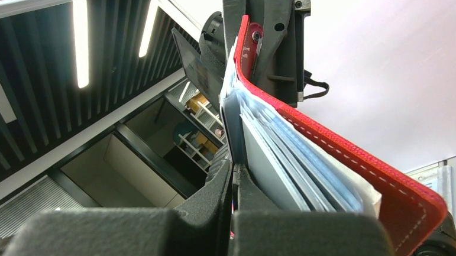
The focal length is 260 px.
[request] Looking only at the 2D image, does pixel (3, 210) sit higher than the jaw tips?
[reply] No.
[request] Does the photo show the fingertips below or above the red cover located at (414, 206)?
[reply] Above.
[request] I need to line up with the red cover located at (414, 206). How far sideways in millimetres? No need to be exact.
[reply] Right 72 mm.
